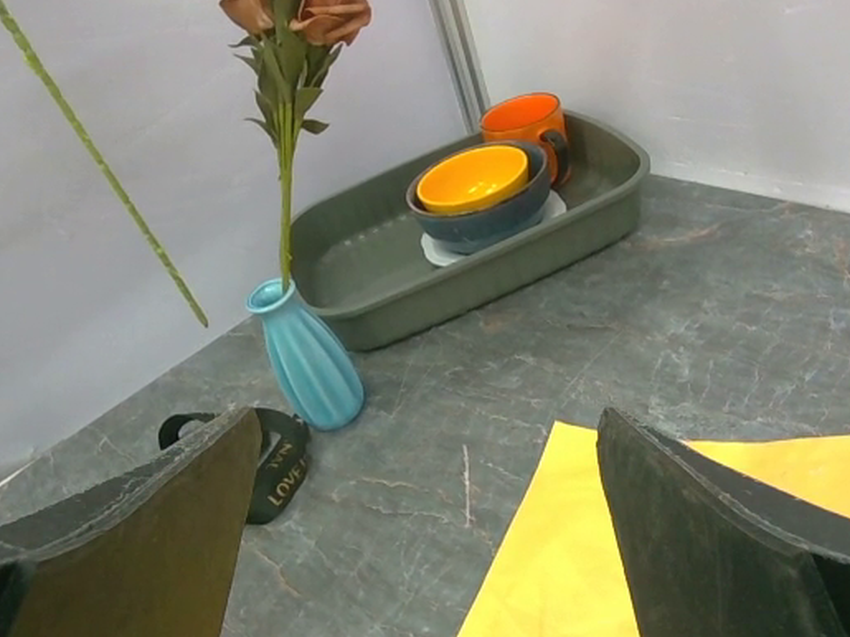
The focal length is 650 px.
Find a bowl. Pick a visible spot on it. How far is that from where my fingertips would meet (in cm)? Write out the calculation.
Where the fingertips would meet: at (427, 425), depth ≈ 14.9 cm
Bowl: at (477, 177), depth ≈ 63.3 cm
Forward = object depth - fingertip depth = 63.3 - 14.9 = 48.4 cm
Right of the fingertips ≈ 4.3 cm
Down from the fingertips ≈ -17.5 cm
Distance = √(forward² + right² + down²) = √(48.4² + 4.3² + (-17.5)²) = 51.6 cm
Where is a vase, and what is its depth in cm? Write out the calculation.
Position in the image: (319, 382)
Edges: (269, 280), (342, 427)
Size in the image = √((342 - 269)² + (427 - 280)²) = 164 px
Actual size ≈ 12.8 cm
Distance = focal length × actual size / size in the image = 650 × 12.8 / 164 = 50.7 cm
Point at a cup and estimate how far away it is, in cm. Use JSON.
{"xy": [532, 117], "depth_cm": 68.6}
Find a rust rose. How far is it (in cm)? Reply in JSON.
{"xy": [334, 10], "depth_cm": 34.8}
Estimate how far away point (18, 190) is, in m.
0.61
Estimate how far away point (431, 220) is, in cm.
60.4
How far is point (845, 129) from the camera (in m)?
0.52
